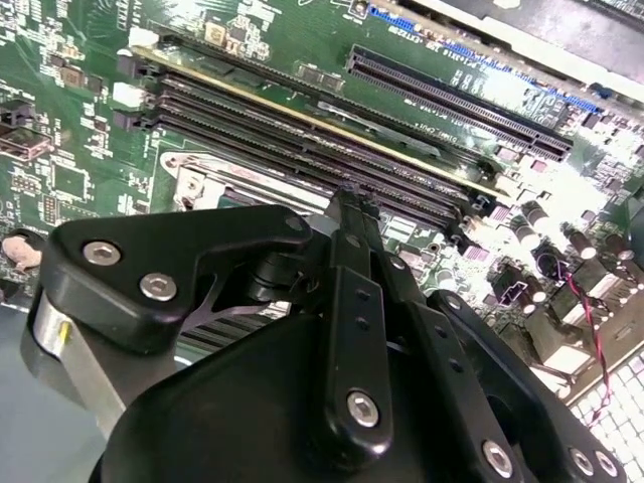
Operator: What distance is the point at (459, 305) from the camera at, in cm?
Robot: Somewhere near 11.8 cm.
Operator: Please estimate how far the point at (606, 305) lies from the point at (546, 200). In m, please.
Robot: roughly 0.058 m
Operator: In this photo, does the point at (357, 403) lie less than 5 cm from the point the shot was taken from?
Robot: No.
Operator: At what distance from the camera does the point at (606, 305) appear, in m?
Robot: Its depth is about 0.179 m.
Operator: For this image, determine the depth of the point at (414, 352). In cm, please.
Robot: I'd estimate 8.8 cm.
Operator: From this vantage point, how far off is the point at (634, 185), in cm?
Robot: The depth is 16.4 cm.
